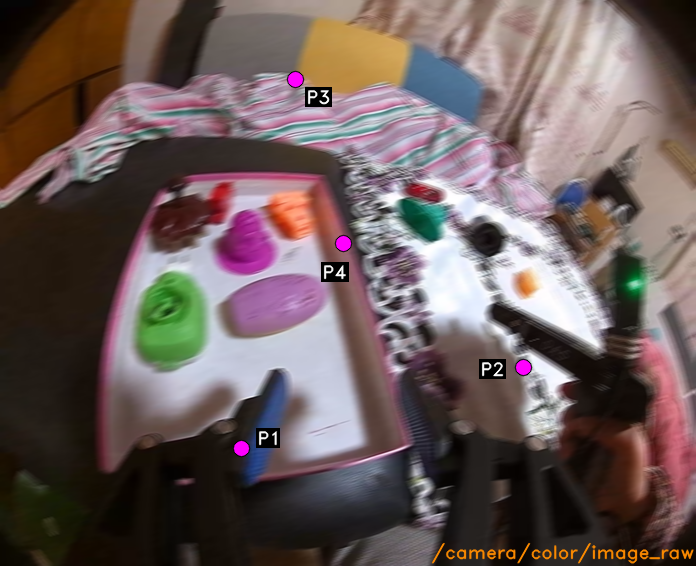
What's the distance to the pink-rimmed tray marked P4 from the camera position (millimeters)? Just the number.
239

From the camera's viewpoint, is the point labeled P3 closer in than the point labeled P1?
No

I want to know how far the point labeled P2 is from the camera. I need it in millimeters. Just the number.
256

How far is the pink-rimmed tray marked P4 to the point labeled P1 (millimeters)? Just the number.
201

